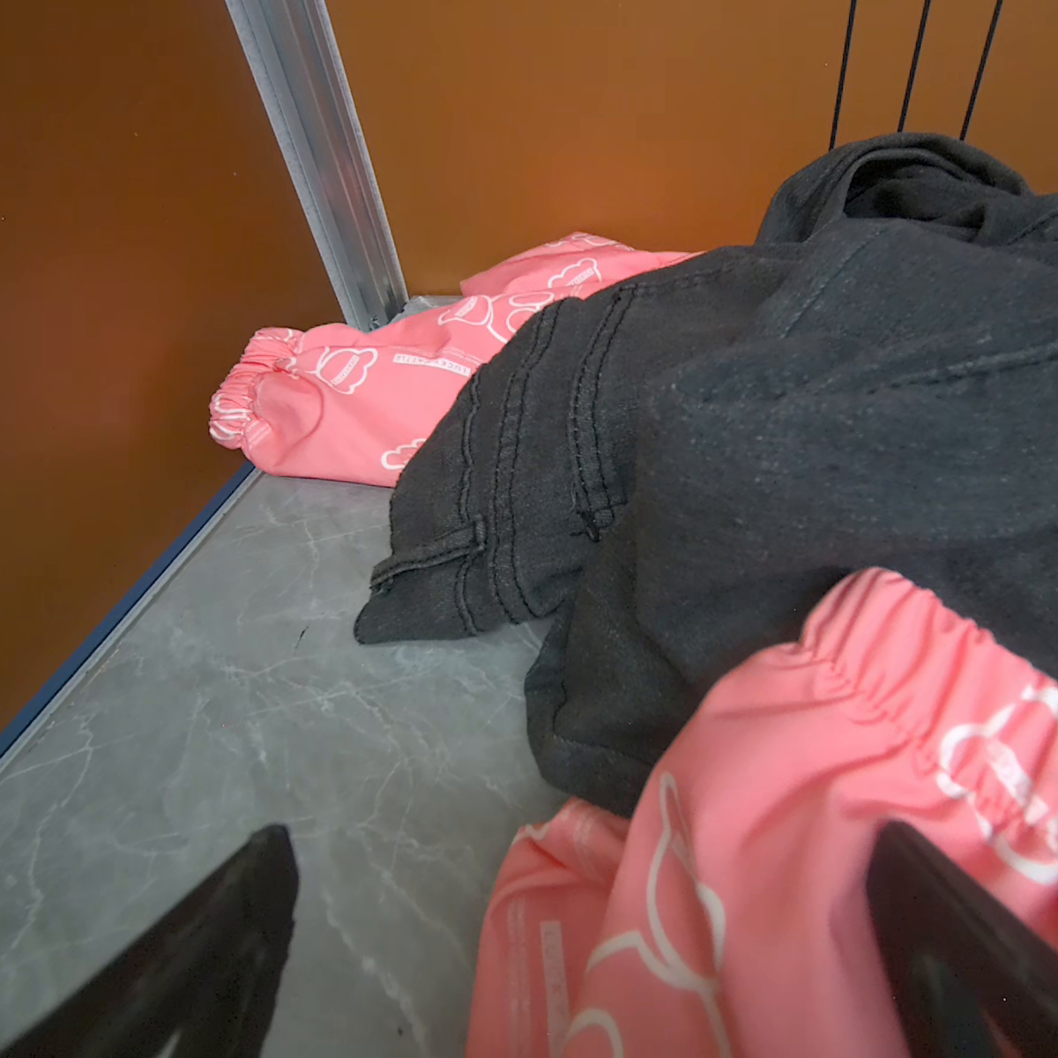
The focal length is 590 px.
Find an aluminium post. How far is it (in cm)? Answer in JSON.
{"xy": [320, 155], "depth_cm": 41.9}
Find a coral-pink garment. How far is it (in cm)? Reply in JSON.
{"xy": [796, 815], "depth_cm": 9.5}
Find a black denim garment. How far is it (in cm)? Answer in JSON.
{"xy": [953, 477], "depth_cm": 11.8}
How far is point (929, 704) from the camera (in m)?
0.104
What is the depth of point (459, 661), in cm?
22.1
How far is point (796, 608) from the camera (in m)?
0.131
